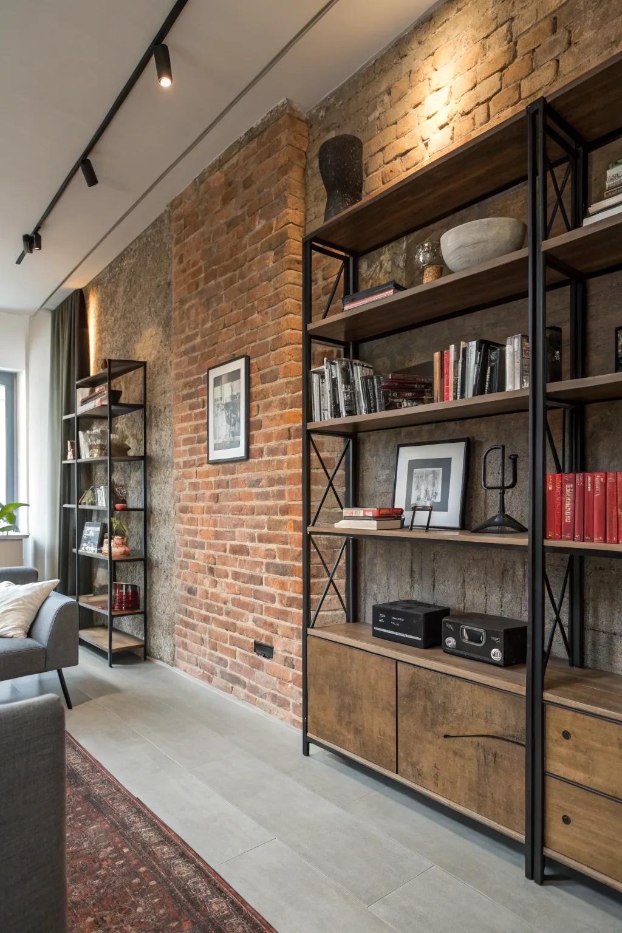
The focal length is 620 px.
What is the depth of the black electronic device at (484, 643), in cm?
205.9
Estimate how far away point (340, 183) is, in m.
2.645
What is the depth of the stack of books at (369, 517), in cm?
244.7
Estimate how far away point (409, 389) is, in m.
2.412
